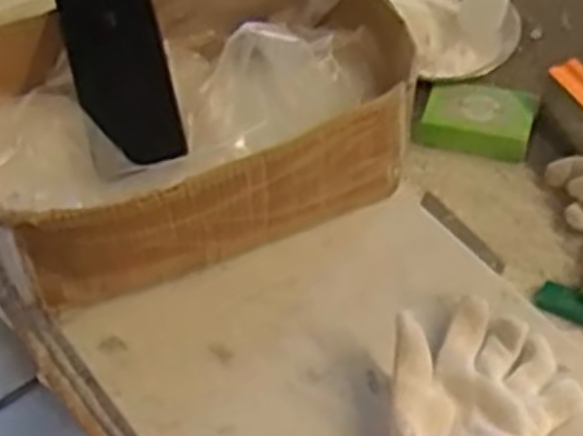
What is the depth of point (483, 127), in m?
0.823
